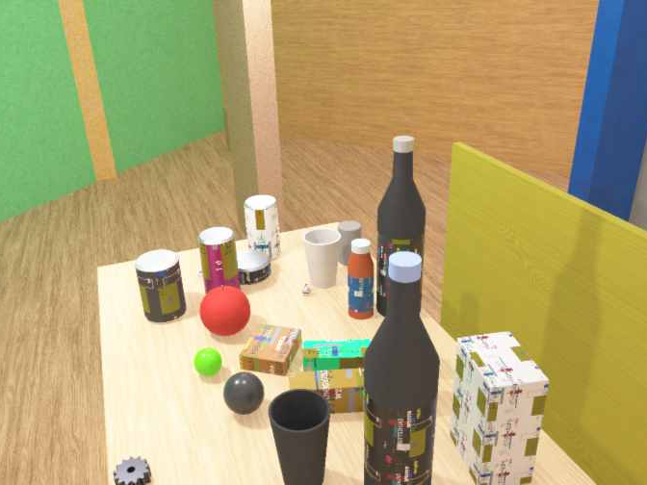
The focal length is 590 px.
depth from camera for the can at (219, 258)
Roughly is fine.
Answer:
The camera sees the can at (219, 258) at a depth of 102 cm.
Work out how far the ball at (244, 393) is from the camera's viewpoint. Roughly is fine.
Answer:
Measured from the camera, the ball at (244, 393) is 78 cm away.
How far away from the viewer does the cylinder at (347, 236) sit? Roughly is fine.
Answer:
Measured from the camera, the cylinder at (347, 236) is 114 cm away.
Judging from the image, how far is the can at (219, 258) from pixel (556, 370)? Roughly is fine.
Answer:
As the crow flies, the can at (219, 258) to pixel (556, 370) is 70 cm.
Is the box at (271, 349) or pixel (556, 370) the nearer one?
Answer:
Of the box at (271, 349) and pixel (556, 370), the lower depth value goes to the box at (271, 349).
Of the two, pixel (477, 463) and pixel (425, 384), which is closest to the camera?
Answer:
Of pixel (425, 384) and pixel (477, 463), the one nearer the lens is pixel (425, 384).
